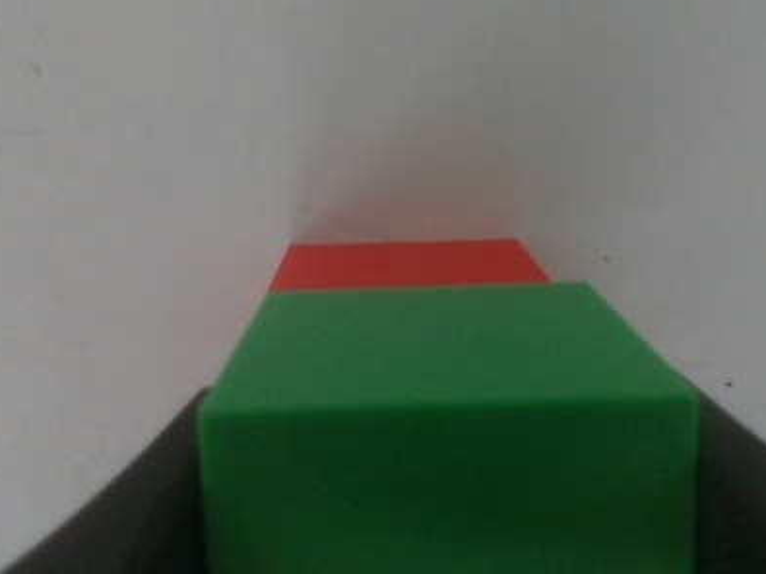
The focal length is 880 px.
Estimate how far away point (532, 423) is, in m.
0.094
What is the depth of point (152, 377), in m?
0.183
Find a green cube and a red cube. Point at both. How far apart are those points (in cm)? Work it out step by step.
Green cube: pixel (450, 429), depth ≈ 9.3 cm
Red cube: pixel (406, 266), depth ≈ 17.1 cm
Gap across the image ≈ 1.5 cm
Depth gap = 17.1 - 9.3 = 7.8 cm
Distance = √(gap across the image² + depth gap²) = √(1.5² + 7.8²) = 7.9 cm
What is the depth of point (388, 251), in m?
0.178
